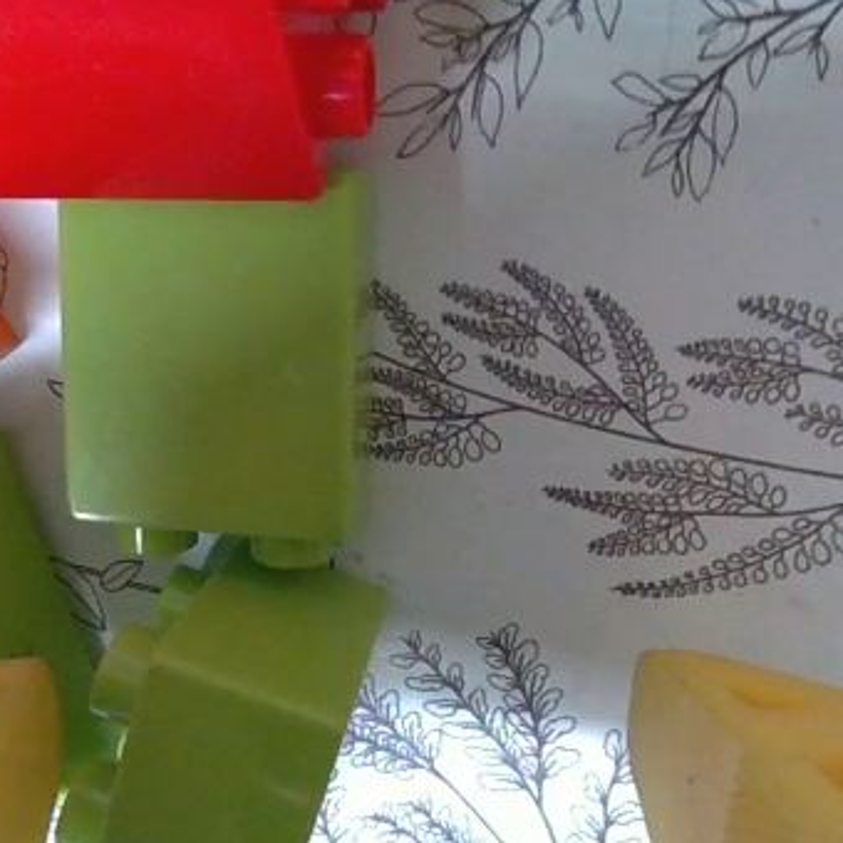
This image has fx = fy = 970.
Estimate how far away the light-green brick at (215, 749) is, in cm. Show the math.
True size ≈ 2.3 cm
Endpoints: (105, 713), (329, 787)
Apparent size = √((329 − 105)² + (787 − 713)²) = 236 px
Distance = focal length × true size ÷ apparent size = 970 × 2.3 ÷ 236 = 9.5 cm
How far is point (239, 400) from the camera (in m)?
0.10
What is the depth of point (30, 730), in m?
0.09
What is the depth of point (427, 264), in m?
0.11
